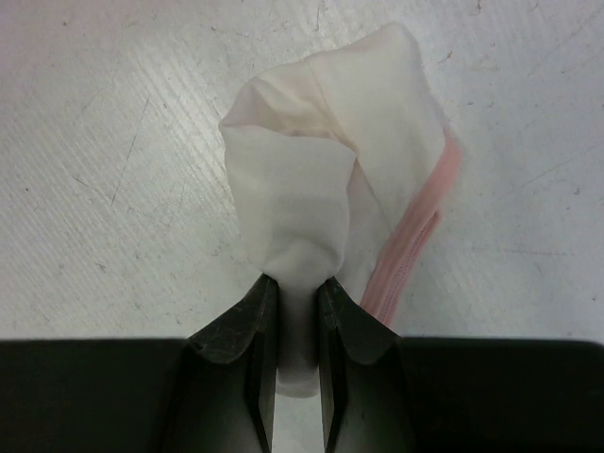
closest to cam between point (397, 427) and point (92, 54)?
Point (397, 427) is closer to the camera.
Compared with point (157, 68), is point (27, 312) closer to the camera?
Nope.
Is the distance from the camera to point (324, 301) greater than the distance to point (133, 216)?
Nope.
